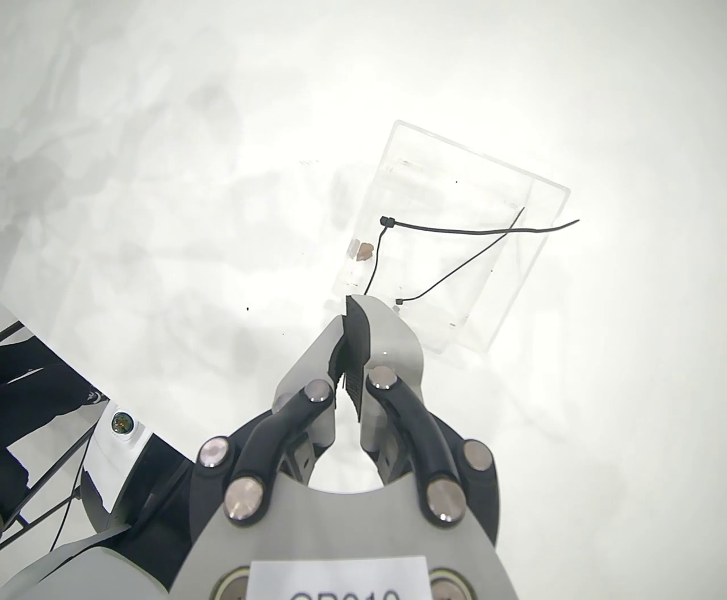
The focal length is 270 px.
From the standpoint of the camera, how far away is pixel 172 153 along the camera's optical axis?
190 mm

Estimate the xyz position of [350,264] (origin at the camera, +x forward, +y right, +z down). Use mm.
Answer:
(193, -6, -21)

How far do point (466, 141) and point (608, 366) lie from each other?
189 mm

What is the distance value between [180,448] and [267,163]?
0.816ft

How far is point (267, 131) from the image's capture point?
0.596ft

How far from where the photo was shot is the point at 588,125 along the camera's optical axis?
0.163m

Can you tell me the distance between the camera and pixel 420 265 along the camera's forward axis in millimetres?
189

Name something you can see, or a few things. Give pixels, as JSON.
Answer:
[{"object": "loose zip tie", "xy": [399, 301]}, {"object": "clear plate", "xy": [443, 170]}]

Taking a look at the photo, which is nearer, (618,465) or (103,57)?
(103,57)

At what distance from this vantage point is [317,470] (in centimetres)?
22.6

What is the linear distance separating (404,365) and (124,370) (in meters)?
0.258

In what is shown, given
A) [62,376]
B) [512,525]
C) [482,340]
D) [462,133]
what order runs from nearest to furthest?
[462,133]
[482,340]
[512,525]
[62,376]

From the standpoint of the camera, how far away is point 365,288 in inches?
7.69

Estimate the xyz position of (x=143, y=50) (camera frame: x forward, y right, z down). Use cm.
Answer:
(17.7, -15.5, -17.8)

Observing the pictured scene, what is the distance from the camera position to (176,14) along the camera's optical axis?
17.1 cm

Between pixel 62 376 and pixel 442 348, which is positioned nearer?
pixel 442 348

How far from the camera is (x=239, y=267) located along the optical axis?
0.659ft

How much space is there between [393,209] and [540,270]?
108 mm
